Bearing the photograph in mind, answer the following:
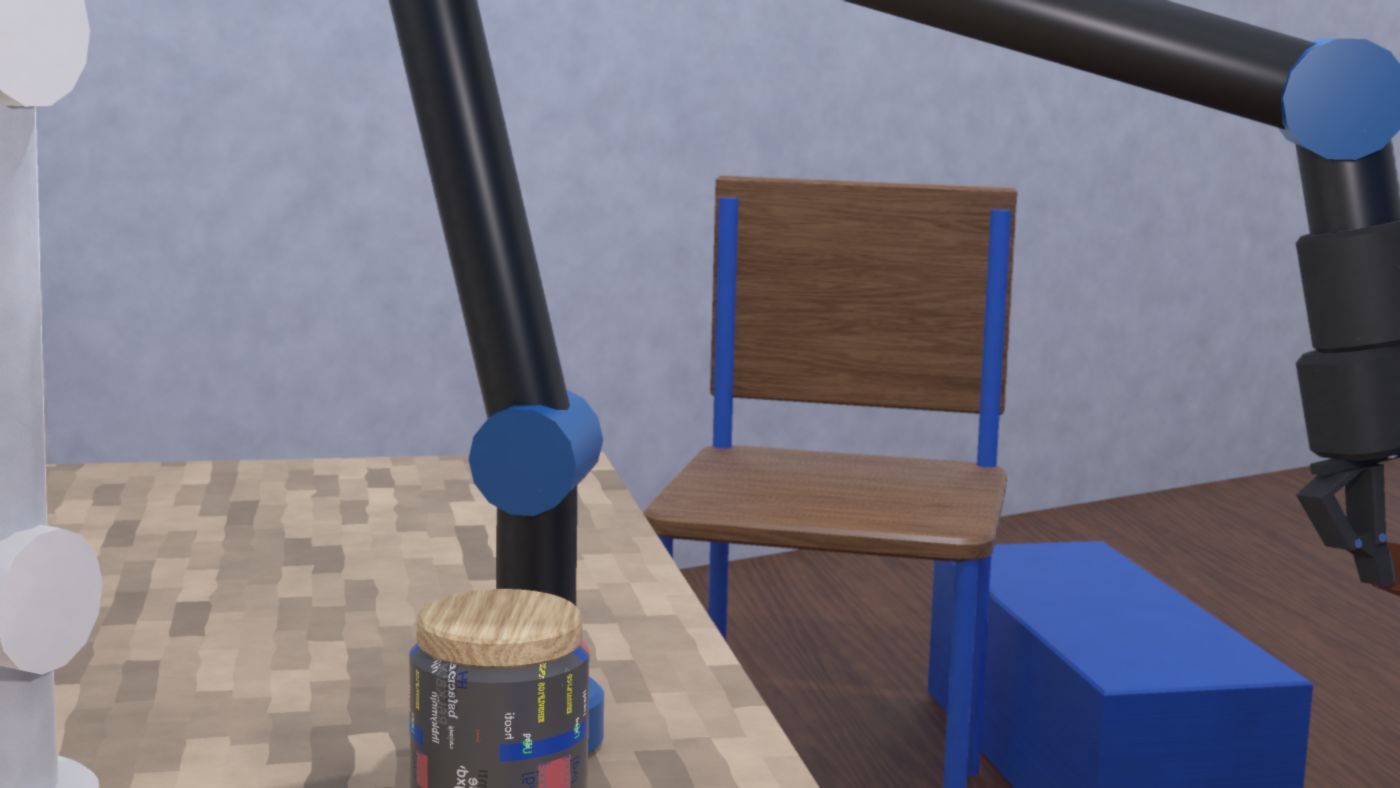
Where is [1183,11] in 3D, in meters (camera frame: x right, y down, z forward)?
(0.255, -0.202, 0.970)

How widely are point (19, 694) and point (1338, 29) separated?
411.4 cm

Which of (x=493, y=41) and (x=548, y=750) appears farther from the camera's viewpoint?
(x=493, y=41)

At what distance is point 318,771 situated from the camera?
1.059 metres

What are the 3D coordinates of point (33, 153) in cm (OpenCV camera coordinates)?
(-32.1, -11.6, 88.5)

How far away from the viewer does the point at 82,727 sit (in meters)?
1.115

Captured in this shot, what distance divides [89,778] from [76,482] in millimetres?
789

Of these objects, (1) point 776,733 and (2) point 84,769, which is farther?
(1) point 776,733

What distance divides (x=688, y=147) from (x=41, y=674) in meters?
2.646

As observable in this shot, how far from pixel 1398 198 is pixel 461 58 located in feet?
1.671

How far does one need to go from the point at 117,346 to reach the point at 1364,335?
7.786ft

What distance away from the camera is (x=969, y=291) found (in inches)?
100.29

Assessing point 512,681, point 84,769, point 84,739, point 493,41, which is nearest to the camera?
point 512,681

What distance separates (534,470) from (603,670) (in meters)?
0.243

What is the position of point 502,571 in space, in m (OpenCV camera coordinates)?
(-0.115, 0.104, 1.073)

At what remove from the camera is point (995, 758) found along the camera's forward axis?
2690 millimetres

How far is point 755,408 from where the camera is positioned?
12.060ft

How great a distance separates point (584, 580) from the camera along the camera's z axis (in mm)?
1434

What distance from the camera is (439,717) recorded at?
0.879m

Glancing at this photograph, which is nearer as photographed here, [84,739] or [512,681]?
[512,681]

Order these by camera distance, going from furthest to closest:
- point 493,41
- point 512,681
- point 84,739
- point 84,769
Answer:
1. point 493,41
2. point 84,739
3. point 84,769
4. point 512,681

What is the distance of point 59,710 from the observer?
3.744 feet

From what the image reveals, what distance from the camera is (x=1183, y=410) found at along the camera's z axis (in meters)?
4.368
